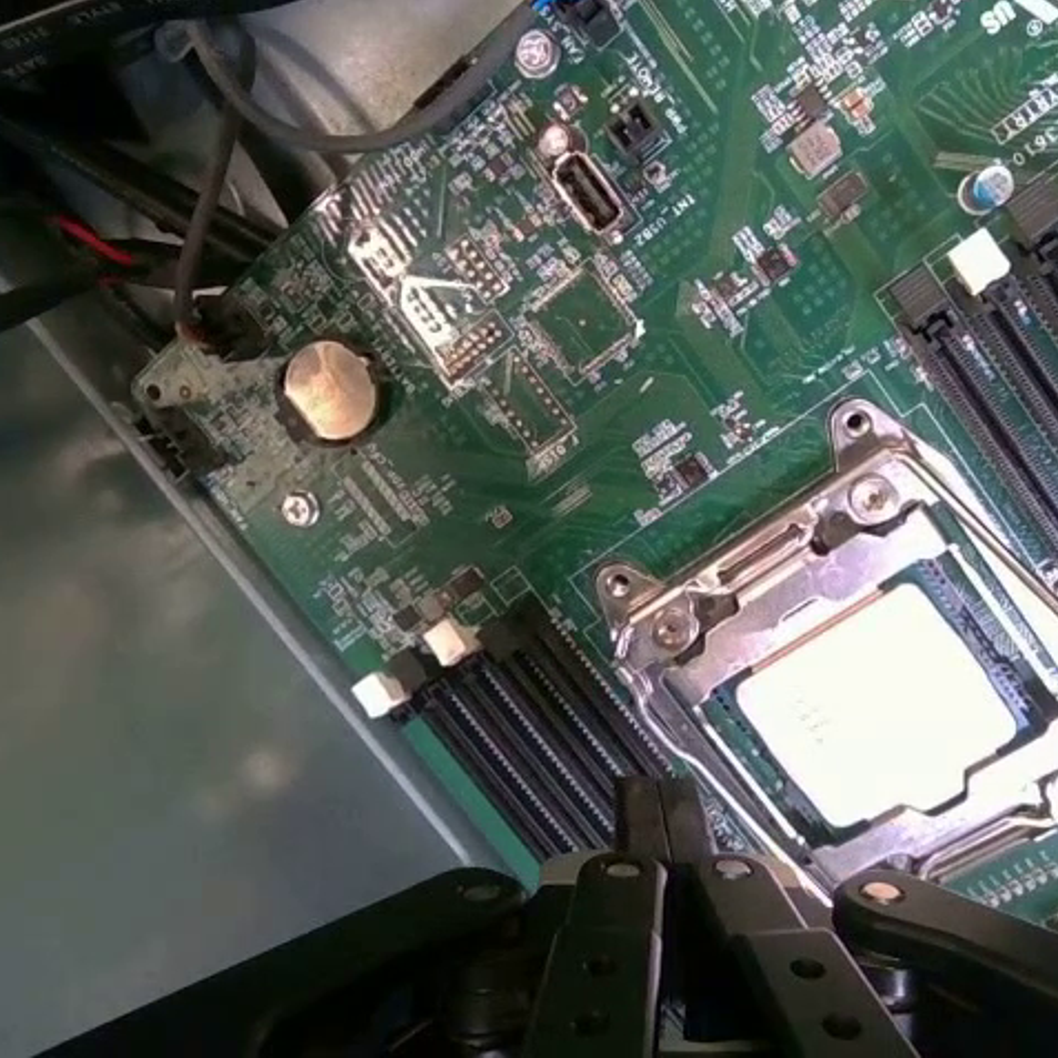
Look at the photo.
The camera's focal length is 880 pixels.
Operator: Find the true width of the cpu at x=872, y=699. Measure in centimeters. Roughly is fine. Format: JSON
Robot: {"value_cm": 4}
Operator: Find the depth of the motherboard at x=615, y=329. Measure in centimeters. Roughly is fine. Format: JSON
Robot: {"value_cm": 17}
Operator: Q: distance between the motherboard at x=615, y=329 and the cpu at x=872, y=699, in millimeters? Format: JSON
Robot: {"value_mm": 87}
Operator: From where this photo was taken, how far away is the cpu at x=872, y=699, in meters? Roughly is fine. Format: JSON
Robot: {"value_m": 0.17}
